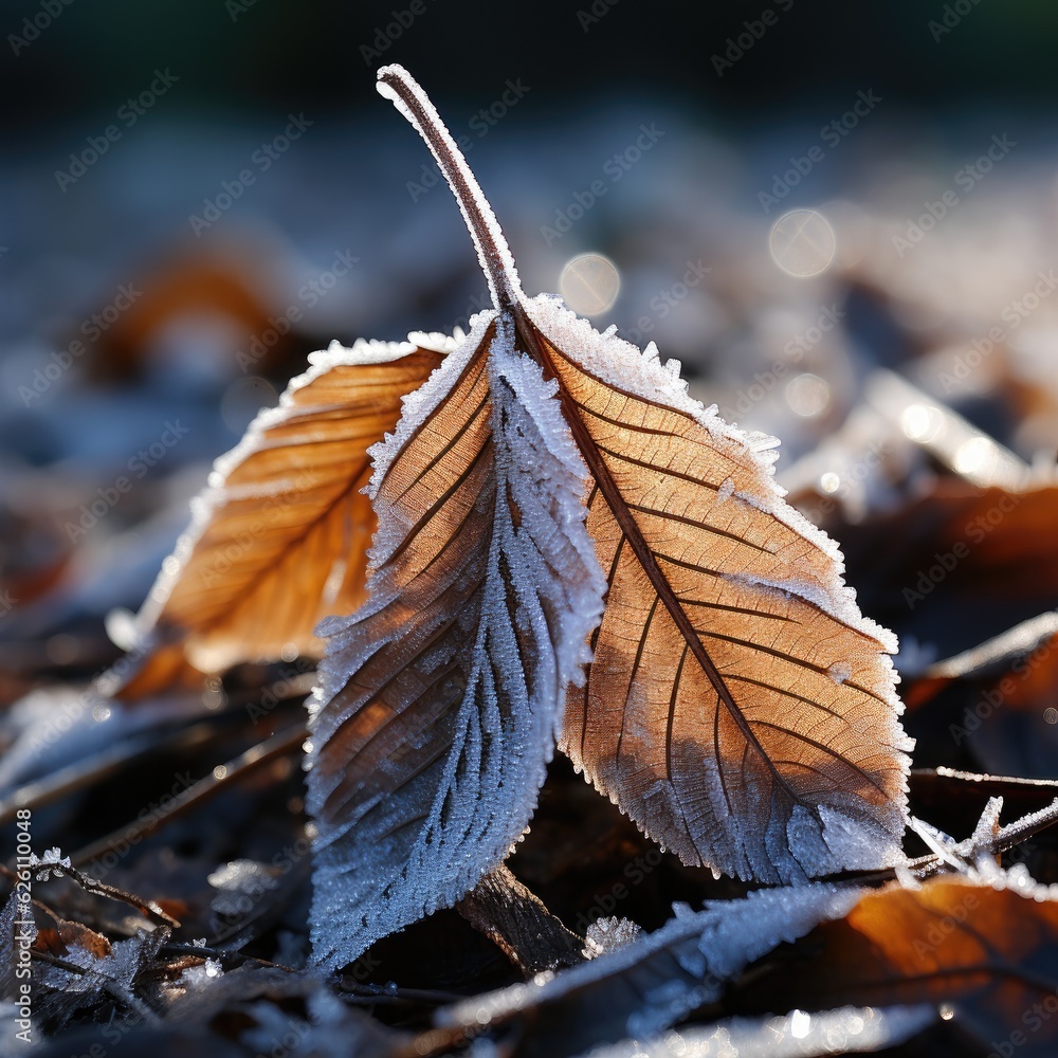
The actual length of the leaf stem near [458, 184] is close to 25 millimeters.
The overall length of the frosted leaf near [451, 646] works out to 60 millimeters.
